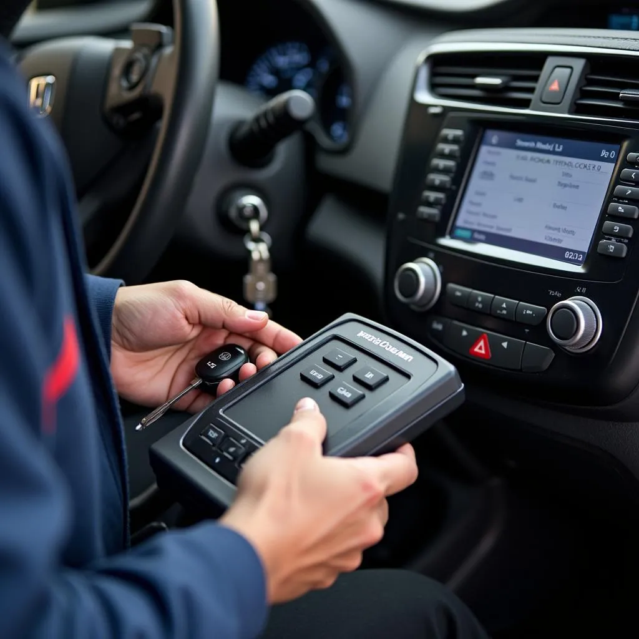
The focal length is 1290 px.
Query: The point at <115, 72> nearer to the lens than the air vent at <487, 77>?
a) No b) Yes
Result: a) No
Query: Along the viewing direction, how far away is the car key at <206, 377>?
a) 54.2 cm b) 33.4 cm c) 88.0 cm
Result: c) 88.0 cm
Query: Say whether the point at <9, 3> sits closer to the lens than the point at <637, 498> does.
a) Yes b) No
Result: a) Yes
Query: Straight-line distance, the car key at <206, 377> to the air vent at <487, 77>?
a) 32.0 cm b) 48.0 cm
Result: a) 32.0 cm
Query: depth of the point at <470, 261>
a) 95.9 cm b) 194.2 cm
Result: a) 95.9 cm
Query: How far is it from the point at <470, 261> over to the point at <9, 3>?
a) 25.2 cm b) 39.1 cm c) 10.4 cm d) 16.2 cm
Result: b) 39.1 cm
